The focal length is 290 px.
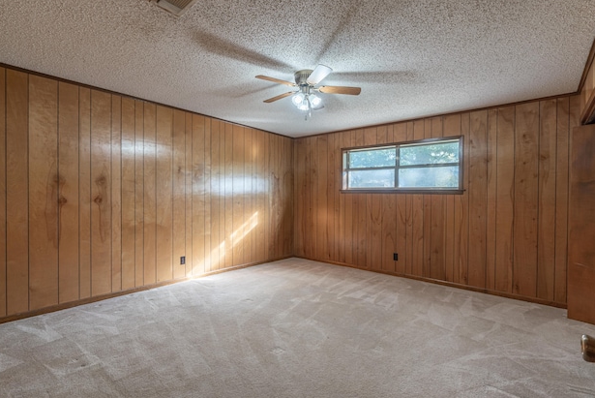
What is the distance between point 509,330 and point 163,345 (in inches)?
120

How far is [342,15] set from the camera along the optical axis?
1.89 m

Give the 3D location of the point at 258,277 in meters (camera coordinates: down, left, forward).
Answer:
(1.20, 0.59, 4.38)

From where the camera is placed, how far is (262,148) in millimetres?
5352

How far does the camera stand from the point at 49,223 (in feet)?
9.81

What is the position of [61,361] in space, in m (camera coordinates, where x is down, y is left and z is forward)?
(1.18, 1.72, 2.10)

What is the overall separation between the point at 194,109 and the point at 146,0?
239 centimetres

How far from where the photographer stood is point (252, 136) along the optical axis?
515cm

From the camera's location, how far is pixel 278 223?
18.6ft

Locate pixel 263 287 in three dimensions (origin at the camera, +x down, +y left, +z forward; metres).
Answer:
(1.19, 0.46, 3.88)

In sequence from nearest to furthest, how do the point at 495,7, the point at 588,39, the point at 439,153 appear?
1. the point at 495,7
2. the point at 588,39
3. the point at 439,153

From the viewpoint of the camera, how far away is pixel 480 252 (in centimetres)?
380

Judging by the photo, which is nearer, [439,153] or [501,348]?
[501,348]

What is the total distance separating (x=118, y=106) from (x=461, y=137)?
14.6 feet

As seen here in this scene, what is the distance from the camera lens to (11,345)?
2.31 metres

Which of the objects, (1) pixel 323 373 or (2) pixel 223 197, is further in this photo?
(2) pixel 223 197

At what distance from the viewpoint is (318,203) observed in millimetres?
5545

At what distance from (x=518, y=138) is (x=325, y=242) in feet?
10.9

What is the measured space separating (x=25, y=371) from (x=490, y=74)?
450 cm

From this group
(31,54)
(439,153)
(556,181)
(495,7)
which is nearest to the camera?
(495,7)

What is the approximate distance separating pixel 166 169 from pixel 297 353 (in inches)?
117

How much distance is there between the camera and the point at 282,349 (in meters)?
2.27

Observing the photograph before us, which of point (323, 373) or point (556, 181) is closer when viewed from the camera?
point (323, 373)
